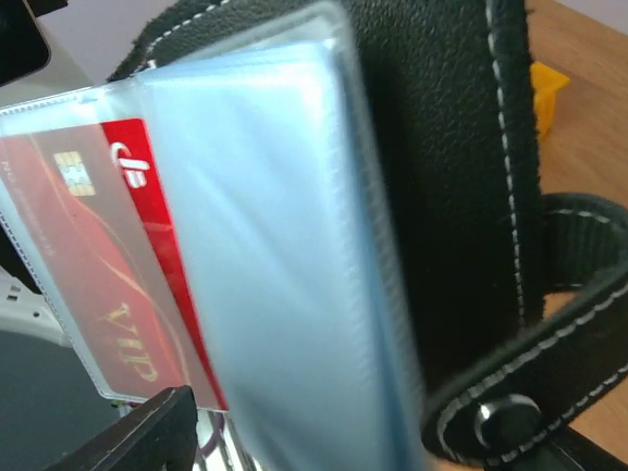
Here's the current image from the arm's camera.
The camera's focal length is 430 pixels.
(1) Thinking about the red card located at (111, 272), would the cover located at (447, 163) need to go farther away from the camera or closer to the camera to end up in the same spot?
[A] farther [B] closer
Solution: A
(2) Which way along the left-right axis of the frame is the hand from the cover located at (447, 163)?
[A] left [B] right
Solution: A
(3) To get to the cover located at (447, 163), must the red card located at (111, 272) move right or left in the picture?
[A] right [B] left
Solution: A
